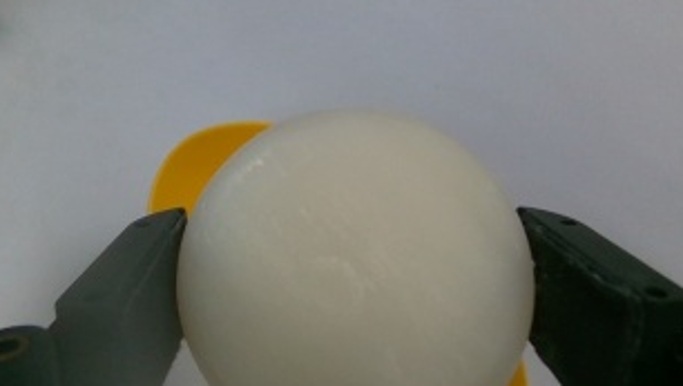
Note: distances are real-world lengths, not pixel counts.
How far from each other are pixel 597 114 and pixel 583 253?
15.6cm

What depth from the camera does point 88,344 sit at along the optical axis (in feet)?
0.207

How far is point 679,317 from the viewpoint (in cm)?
6.8

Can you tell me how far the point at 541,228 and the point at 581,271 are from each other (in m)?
0.013

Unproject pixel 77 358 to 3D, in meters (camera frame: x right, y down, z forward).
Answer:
(-0.037, 0.023, 0.064)

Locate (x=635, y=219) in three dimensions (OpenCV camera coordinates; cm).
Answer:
(11.2, 1.1, 19.4)

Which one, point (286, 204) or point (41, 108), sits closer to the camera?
point (286, 204)

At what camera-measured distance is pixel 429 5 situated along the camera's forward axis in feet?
0.798

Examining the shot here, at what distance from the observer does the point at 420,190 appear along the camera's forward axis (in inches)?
3.16

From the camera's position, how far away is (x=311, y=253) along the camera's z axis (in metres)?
0.076

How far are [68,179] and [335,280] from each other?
19.2 cm

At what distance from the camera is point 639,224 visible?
0.193 m

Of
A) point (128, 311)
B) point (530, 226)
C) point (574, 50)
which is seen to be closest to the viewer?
point (128, 311)

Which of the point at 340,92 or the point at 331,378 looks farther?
the point at 340,92

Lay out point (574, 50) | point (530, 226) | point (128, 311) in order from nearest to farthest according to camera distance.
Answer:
1. point (128, 311)
2. point (530, 226)
3. point (574, 50)

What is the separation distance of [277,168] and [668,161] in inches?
7.33

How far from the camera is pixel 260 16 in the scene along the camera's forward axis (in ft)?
0.817

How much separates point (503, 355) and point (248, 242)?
0.045 meters

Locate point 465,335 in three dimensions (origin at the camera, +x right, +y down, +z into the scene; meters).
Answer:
(0.019, 0.022, 0.076)

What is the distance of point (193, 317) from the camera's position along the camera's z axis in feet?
0.264

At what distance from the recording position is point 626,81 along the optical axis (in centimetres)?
21.8

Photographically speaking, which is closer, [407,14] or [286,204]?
[286,204]

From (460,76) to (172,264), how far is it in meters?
0.176
